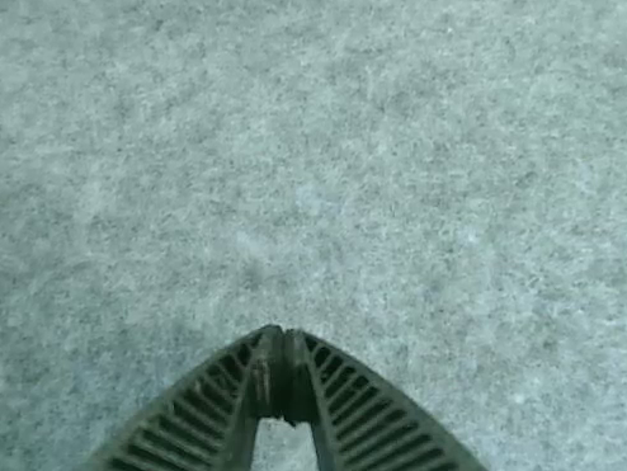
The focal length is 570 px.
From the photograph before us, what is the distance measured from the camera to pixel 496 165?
0.626ft

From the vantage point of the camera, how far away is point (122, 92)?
8.17 inches

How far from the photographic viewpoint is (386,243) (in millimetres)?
182

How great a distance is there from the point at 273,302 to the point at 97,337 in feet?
0.18

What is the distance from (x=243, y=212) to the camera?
0.619ft

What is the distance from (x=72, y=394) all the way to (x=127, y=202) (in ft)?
0.20

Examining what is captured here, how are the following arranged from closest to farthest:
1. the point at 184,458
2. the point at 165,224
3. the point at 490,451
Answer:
1. the point at 184,458
2. the point at 490,451
3. the point at 165,224

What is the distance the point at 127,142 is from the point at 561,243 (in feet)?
0.49

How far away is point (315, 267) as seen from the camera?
0.18 m

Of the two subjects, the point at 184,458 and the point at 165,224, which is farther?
the point at 165,224

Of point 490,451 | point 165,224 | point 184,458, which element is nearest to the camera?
point 184,458

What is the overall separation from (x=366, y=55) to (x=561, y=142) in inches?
2.97

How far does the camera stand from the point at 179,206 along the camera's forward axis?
0.19 m

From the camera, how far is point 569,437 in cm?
15.8

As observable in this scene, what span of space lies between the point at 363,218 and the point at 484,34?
8.7 centimetres

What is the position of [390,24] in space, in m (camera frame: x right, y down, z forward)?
(0.029, -0.079, 0.214)

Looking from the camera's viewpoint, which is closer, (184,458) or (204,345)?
(184,458)

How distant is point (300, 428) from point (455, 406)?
45 mm

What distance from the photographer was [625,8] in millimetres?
211

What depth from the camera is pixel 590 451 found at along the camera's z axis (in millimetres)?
156

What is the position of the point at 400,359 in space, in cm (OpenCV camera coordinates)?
(2.6, 3.7, 16.9)

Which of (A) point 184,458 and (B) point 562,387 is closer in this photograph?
(A) point 184,458

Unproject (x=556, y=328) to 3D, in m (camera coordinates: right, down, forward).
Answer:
(0.072, 0.028, 0.169)
